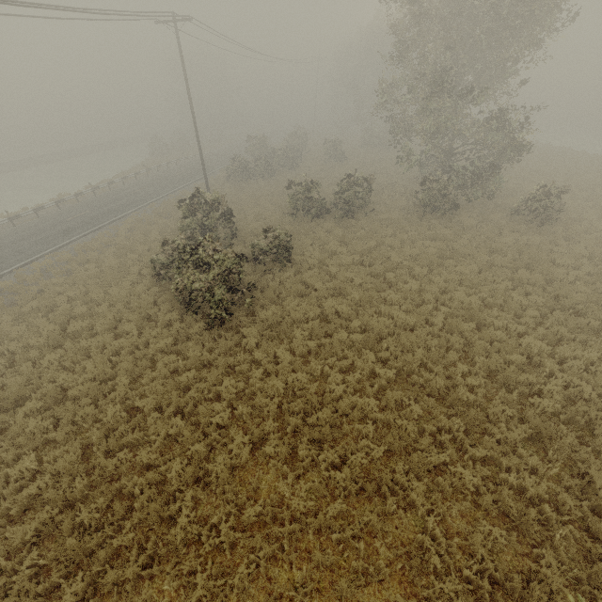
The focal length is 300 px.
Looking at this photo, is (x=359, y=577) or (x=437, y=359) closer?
(x=359, y=577)

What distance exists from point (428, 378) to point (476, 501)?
3.35 m

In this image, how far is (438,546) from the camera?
19.9 feet

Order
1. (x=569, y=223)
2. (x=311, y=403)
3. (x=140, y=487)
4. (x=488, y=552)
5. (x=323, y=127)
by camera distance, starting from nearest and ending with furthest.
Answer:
(x=488, y=552) < (x=140, y=487) < (x=311, y=403) < (x=569, y=223) < (x=323, y=127)

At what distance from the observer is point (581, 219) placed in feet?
59.9

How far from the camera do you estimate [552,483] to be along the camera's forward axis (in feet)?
23.0

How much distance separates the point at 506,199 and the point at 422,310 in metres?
15.8

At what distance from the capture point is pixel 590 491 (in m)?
6.57

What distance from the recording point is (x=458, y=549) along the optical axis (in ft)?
20.0

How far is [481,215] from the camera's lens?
18891 mm

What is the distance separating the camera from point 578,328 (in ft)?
35.3

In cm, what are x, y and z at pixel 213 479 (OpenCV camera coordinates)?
(-208, 427, 721)

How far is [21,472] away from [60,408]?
72.8 inches

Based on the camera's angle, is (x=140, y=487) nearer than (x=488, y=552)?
No

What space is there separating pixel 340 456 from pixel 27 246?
2353 cm

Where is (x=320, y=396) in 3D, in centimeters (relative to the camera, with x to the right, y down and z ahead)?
(60, 296, 934)

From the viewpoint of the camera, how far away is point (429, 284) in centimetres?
1349

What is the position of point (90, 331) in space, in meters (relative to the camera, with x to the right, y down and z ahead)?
(-8.52, 1.24, 12.20)

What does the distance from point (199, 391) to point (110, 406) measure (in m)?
2.47

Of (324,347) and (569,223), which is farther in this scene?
(569,223)

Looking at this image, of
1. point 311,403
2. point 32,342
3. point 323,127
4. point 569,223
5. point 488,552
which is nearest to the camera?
point 488,552
